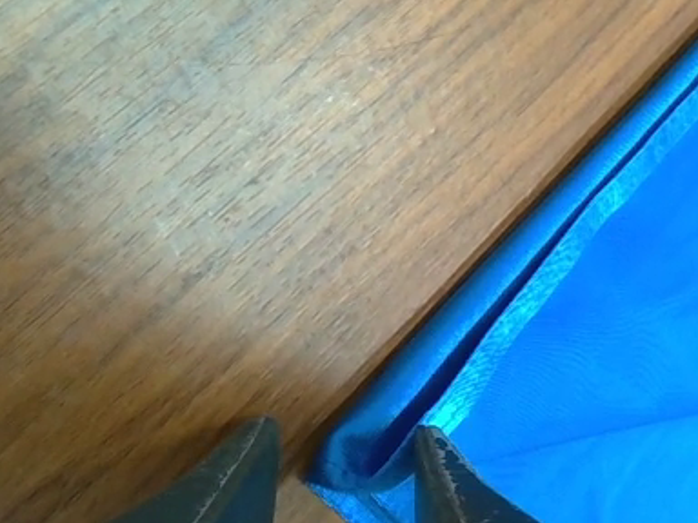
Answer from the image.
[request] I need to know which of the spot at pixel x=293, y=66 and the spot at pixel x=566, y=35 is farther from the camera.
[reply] spot at pixel x=566, y=35
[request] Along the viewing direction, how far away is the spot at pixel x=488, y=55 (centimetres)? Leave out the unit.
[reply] 16.3
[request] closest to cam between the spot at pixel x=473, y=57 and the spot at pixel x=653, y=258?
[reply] spot at pixel x=473, y=57
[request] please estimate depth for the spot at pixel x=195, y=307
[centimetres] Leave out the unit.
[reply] 13.7
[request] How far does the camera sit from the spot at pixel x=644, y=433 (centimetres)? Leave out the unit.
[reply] 22.4
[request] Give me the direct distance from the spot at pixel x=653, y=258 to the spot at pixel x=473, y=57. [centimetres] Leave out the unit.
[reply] 9.0
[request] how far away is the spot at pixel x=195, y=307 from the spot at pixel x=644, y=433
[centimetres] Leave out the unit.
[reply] 16.0
